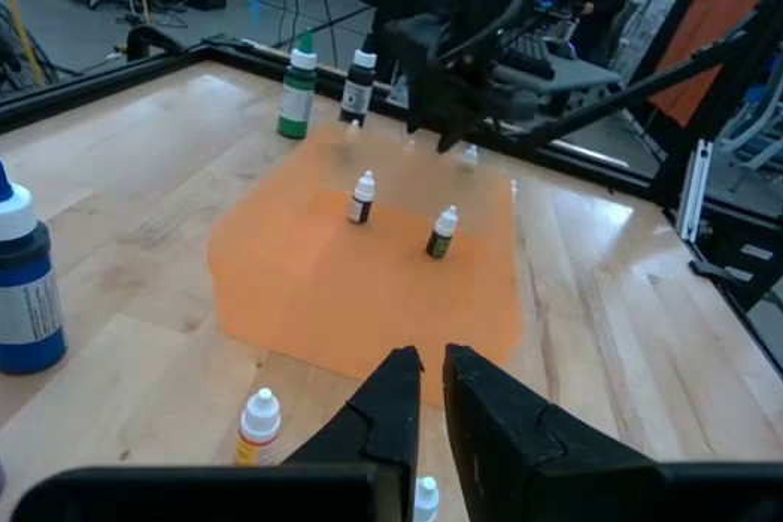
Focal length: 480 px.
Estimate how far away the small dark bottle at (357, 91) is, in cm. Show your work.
Real size: about 8.6 cm
Edges: (350, 121), (367, 55)
Size in the image = sqrt((367 - 350)^2 + (121 - 55)^2) = 68 px
Depth = focal length * real size / size in the image = 480 * 8.6 / 68 = 60.7 cm
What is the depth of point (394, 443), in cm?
6.2
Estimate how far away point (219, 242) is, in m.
0.378
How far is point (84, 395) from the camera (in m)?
0.246
